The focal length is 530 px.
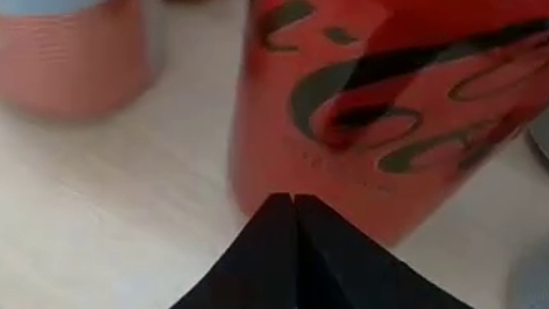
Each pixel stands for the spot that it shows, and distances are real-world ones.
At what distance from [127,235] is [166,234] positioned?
0.039 ft

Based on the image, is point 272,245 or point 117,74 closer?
point 272,245

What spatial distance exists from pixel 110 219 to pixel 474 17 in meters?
0.124

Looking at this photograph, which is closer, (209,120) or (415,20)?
(415,20)

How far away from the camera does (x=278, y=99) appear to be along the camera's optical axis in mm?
113

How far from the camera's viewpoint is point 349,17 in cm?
8.4

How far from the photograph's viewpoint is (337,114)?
0.104 metres

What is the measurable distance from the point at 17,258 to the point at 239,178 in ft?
0.228

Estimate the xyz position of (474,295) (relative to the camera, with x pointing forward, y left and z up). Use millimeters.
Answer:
(170, -61, -43)

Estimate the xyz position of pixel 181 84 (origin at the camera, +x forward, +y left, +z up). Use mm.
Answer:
(189, 33, 25)

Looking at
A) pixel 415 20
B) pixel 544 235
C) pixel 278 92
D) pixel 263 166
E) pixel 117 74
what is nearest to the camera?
pixel 415 20

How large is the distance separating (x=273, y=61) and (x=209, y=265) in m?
0.078

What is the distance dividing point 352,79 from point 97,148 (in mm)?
107

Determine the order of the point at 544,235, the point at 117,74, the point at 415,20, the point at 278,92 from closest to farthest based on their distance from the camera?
the point at 415,20, the point at 278,92, the point at 117,74, the point at 544,235

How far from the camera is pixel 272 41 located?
104mm

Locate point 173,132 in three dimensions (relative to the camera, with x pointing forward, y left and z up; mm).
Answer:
(180, 34, 8)

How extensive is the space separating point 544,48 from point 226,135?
116 mm

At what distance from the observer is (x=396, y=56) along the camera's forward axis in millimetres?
86

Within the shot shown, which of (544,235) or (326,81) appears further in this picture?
(544,235)

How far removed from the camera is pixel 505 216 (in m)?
0.184

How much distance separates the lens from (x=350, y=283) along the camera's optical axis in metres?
0.070

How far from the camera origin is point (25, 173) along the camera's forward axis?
0.165 meters

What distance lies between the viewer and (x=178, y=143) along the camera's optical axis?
0.583 feet
